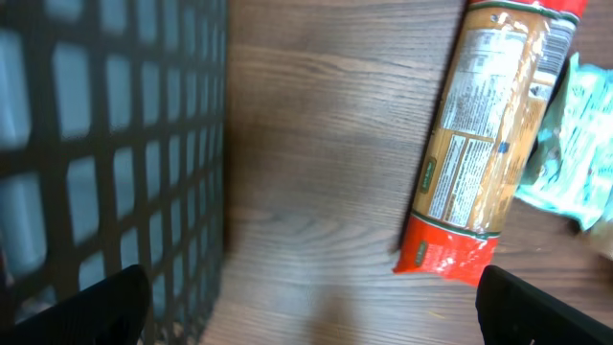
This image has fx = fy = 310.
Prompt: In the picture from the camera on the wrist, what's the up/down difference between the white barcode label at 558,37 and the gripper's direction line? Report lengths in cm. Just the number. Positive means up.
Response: 6.2

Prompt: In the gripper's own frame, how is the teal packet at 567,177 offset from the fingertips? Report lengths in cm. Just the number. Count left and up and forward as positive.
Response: (-21.8, -4.5, 16.0)

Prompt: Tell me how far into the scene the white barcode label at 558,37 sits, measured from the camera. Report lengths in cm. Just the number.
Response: 23.5

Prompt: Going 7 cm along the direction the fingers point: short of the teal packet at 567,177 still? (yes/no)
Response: yes

